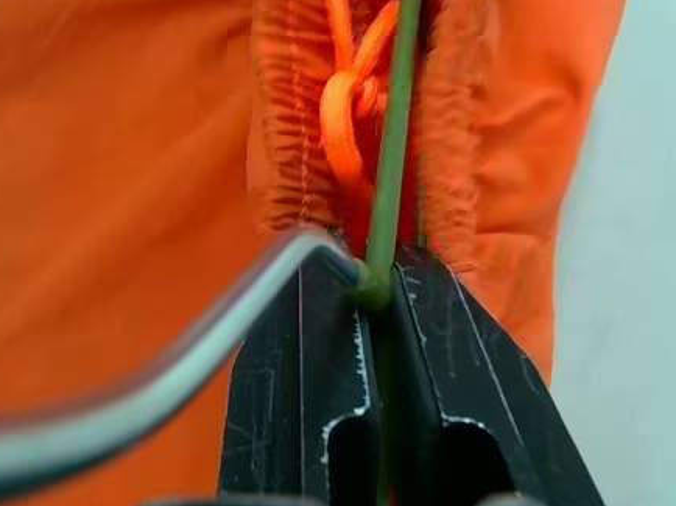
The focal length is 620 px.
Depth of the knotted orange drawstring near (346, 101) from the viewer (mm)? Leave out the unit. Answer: 98
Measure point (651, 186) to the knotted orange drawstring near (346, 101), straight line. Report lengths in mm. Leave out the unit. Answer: 161
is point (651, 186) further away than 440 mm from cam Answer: Nope.
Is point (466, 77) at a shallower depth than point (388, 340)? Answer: Nope.
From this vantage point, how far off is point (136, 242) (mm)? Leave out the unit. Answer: 186
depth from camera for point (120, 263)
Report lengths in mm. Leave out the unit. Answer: 184
